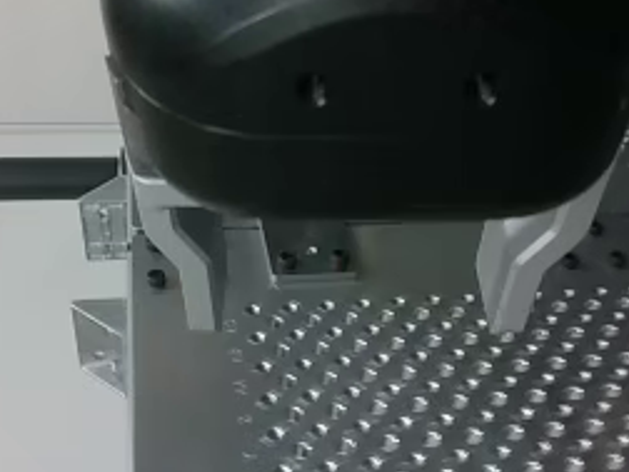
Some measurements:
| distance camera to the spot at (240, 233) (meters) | 0.447 |
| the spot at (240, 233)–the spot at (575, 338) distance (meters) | 0.196 |
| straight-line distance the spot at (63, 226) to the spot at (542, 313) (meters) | 0.302 |
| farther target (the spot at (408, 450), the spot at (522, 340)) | spot at (522, 340) |
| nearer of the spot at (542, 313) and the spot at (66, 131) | spot at (542, 313) |
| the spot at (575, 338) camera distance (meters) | 0.406 |
